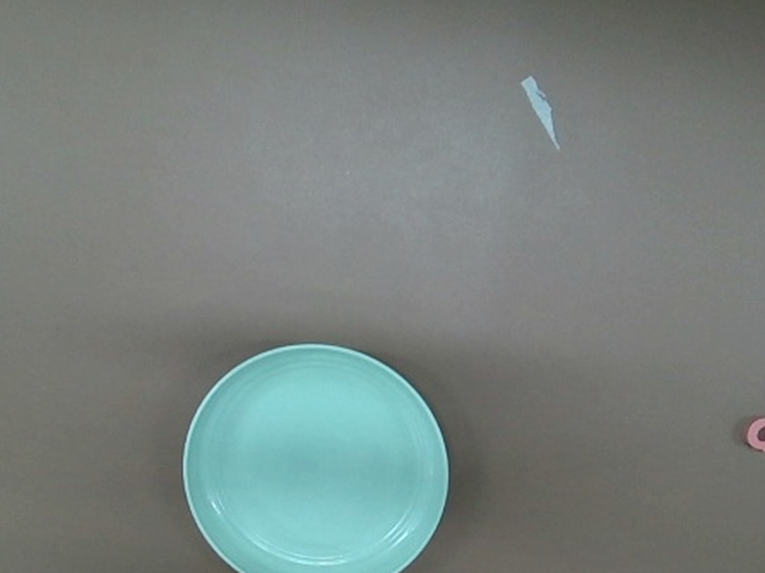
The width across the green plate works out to 0.197 m.
